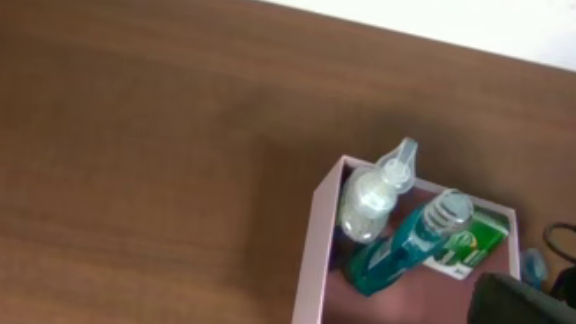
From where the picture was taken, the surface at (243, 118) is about 713 mm away.
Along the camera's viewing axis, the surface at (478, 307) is 103 mm out.
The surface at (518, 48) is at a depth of 889 mm.
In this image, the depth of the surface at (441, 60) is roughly 862 mm.
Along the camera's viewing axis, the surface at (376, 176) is 546 mm out.
